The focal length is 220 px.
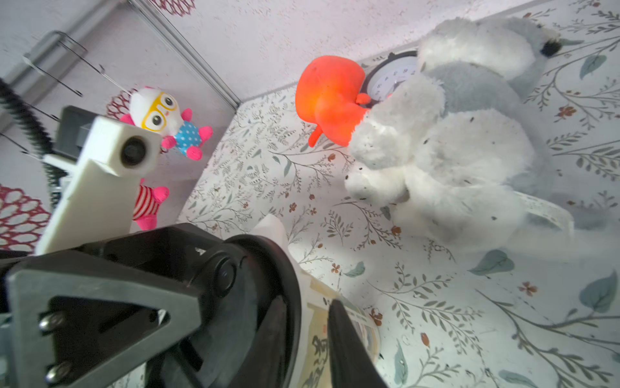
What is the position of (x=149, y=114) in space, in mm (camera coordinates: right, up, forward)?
(-395, 176, 539)

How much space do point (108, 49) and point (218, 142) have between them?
0.33m

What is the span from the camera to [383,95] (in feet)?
1.12

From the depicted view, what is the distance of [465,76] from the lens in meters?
0.18

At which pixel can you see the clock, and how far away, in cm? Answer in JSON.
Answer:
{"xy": [391, 80], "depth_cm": 35.2}

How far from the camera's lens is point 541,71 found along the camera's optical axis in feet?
0.67

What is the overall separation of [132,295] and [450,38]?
31.4 cm

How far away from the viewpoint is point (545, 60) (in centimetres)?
20.6

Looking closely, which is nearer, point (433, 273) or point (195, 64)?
point (433, 273)

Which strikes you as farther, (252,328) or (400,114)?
(400,114)

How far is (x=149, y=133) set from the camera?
14.5 cm

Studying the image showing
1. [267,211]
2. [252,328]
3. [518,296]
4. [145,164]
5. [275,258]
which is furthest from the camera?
[267,211]

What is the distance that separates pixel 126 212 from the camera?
153 millimetres

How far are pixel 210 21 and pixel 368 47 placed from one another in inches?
16.45

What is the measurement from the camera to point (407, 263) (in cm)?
23.9

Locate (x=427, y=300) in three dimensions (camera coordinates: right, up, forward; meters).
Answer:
(0.118, -0.101, 0.214)

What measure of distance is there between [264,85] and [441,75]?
598mm

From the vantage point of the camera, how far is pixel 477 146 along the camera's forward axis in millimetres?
137
